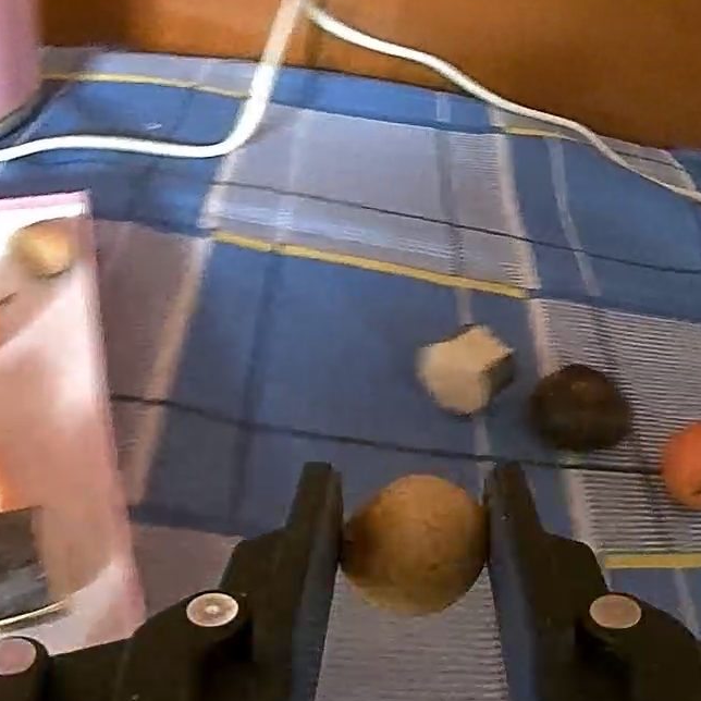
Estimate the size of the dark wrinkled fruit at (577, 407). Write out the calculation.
True size ≈ 3.9 cm
Endpoints: (558, 369), (598, 449)
Size in the image = sqrt((598 - 558)^2 + (449 - 369)^2) = 89 px
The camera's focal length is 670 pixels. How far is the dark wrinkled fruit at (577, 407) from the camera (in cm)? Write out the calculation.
Depth = focal length * true size / size in the image = 670 * 3.9 / 89 = 29.4 cm
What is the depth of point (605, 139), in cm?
52.6
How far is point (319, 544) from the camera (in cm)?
9.5
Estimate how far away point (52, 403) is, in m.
0.23
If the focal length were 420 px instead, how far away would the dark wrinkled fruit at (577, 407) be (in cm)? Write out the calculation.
Depth = focal length * true size / size in the image = 420 * 3.9 / 89 = 18.4 cm
